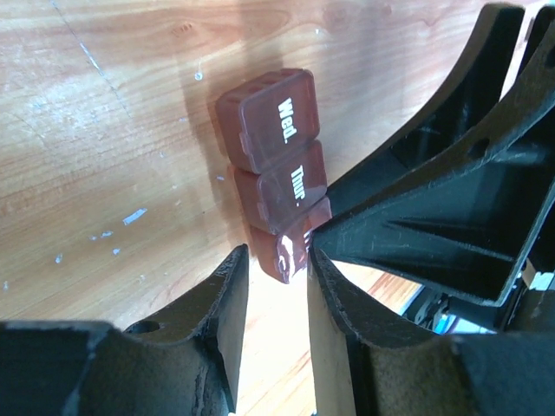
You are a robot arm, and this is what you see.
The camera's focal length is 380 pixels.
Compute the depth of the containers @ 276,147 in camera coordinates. About 0.137 m from the camera.
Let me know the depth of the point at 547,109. Approximately 0.104 m.
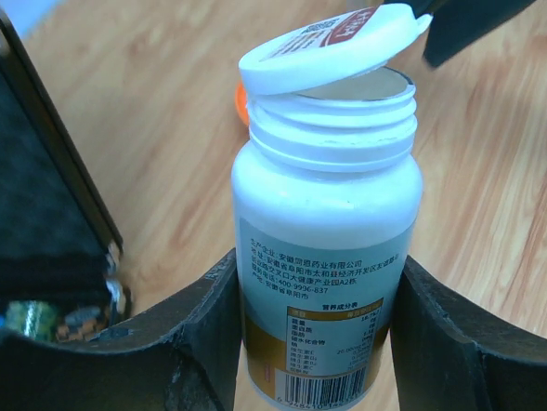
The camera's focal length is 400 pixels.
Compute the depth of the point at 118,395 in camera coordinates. About 0.056 m from the camera.
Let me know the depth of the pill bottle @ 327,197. Approximately 0.085 m.
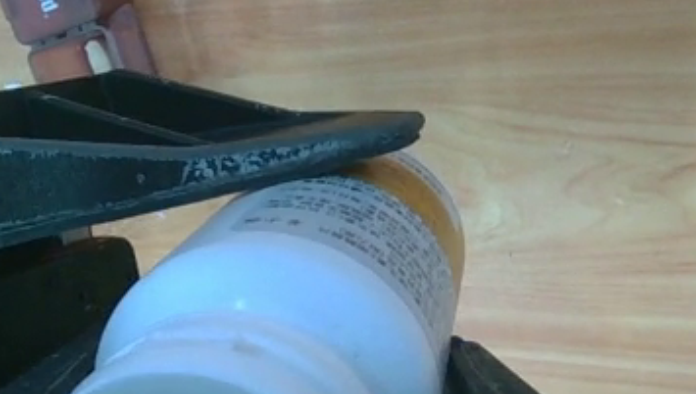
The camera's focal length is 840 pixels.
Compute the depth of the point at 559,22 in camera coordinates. About 0.238 m from the camera.
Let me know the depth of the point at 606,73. Approximately 0.237 m.
